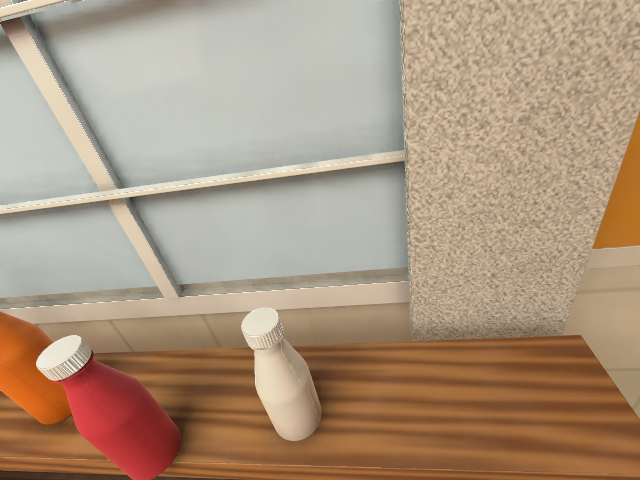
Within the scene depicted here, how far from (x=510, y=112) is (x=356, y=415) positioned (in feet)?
1.18

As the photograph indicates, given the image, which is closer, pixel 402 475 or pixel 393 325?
pixel 402 475

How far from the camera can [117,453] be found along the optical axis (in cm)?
30.8

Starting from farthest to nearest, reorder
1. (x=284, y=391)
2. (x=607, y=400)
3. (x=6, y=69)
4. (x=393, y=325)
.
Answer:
(x=393, y=325)
(x=6, y=69)
(x=607, y=400)
(x=284, y=391)

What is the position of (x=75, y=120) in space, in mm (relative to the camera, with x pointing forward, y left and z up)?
(431, 324, 158)

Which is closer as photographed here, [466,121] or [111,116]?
[466,121]

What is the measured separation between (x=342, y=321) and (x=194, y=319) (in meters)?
0.31

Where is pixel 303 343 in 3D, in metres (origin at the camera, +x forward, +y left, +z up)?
(0.691, 0.035, -0.220)

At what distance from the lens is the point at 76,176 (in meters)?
0.50

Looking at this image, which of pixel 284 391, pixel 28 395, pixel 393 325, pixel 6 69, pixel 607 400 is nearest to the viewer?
pixel 284 391

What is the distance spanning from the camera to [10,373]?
1.201 feet

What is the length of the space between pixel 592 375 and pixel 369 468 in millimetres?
262

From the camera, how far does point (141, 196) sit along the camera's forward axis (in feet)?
1.66

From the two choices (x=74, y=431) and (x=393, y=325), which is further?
(x=393, y=325)

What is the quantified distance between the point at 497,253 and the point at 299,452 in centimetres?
33.5

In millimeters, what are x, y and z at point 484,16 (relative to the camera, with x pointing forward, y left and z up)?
(286, -144, 196)

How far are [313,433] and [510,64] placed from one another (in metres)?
0.42

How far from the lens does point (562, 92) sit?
31.3 centimetres

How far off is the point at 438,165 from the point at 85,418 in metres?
0.42

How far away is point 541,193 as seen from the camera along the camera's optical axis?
37.2cm

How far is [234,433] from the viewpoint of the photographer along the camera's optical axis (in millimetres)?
370

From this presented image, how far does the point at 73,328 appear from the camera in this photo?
737 mm

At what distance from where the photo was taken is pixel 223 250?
0.55 meters
